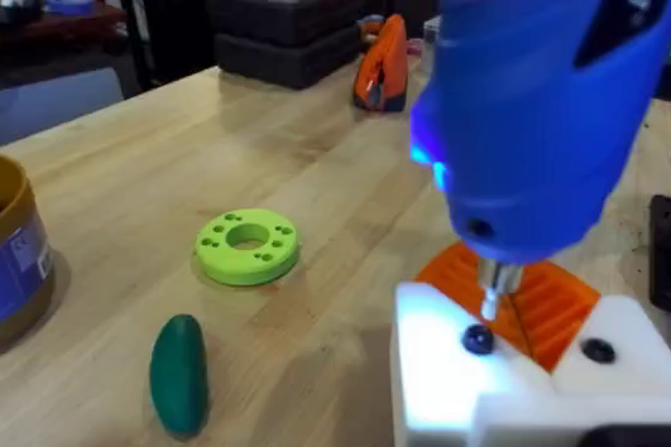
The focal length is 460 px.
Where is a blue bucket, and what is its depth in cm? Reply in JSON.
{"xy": [3, 270], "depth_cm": 29.3}
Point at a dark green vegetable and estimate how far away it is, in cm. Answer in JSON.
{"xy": [180, 370], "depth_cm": 28.7}
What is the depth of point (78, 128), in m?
0.584
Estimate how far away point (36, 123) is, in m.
1.327
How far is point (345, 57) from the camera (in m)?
0.839
